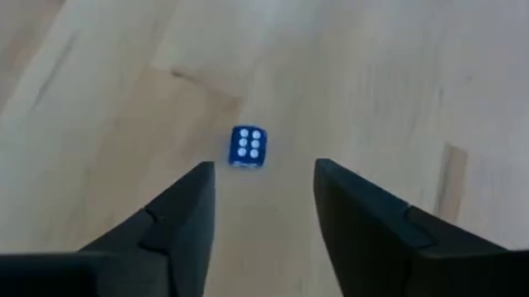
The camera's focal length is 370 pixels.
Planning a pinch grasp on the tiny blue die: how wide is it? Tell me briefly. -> The tiny blue die measures 1.3 centimetres across.
